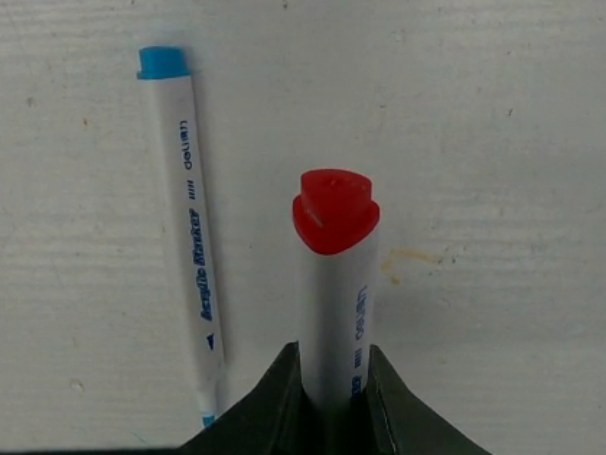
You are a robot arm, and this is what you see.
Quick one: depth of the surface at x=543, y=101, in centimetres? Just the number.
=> 14.1
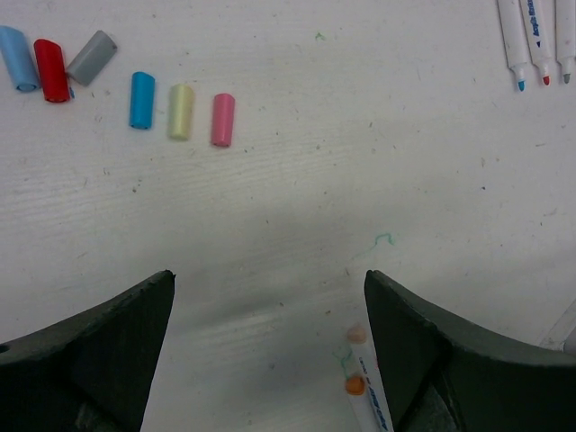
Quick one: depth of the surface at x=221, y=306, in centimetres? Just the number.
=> 21.7
